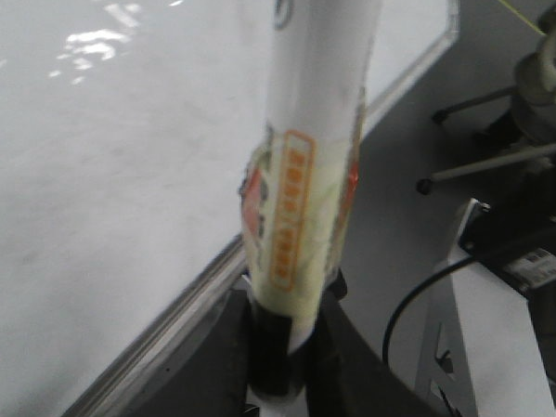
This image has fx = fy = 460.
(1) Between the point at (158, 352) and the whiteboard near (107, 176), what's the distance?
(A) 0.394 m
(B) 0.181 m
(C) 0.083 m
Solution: (C)
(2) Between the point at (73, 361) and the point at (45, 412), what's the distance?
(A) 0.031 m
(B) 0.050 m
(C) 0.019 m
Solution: (C)
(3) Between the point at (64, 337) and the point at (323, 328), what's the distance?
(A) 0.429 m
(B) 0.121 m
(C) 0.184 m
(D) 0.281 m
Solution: (B)
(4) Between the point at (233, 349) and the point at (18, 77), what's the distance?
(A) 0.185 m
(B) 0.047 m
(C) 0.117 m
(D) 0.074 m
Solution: (C)
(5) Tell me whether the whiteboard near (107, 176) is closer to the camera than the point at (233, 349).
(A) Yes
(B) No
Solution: (B)
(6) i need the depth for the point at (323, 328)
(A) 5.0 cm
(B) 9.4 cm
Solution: (B)
